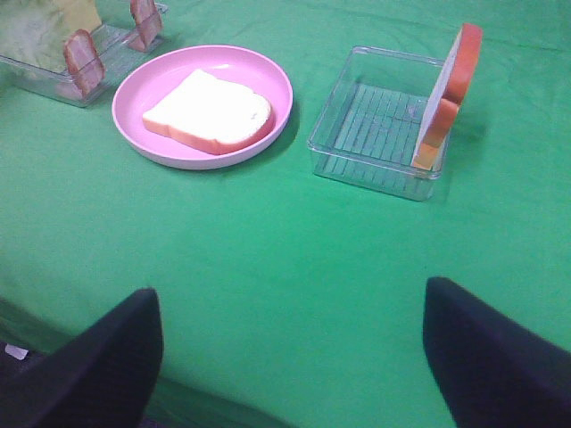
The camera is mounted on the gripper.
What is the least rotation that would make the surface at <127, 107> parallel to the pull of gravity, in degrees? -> 43
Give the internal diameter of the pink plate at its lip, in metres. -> 0.191
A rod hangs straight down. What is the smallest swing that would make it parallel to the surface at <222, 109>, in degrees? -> 87
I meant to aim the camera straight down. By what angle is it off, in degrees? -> 38
